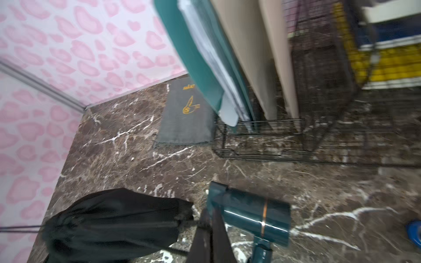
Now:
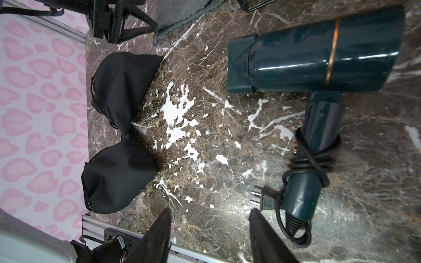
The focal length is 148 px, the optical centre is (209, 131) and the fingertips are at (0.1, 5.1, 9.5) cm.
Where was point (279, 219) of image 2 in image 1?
out of view
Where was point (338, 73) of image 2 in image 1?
[267, 232]
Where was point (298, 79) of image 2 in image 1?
[248, 226]
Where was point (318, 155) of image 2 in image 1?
out of view
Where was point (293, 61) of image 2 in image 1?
[245, 215]
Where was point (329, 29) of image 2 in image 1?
[262, 204]
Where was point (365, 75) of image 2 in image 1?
[279, 237]
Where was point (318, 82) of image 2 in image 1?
[258, 233]
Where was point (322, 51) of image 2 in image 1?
[259, 216]
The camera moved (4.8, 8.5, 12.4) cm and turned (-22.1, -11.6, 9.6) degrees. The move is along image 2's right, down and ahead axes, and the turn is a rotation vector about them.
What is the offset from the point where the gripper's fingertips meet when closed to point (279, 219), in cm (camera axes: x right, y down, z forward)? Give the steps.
Match in image 1: out of view, so can't triangulate
Depth by eye ≈ 18.2 cm
Right of the camera ≈ 8.7 cm
Down from the camera ≈ 10.1 cm
From the fingertips = (right, down, depth) - fingertips = (8.7, 10.1, 18.2) - (0.1, 5.1, 9.5) = (8.6, 5.0, 8.7) cm
Between the fingers? no
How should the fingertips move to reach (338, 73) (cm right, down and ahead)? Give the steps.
Match in image 1: (267, 232)
Lens distortion: small, but non-square pixels can throw off triangulation
Depth by eye ≈ 13.3 cm
Right of the camera ≈ 11.7 cm
Down from the camera ≈ -5.0 cm
From the fingertips = (right, down, depth) - fingertips = (11.7, -5.0, 13.3) - (0.1, 5.1, 9.5) = (11.6, -10.1, 3.8) cm
Between the fingers? no
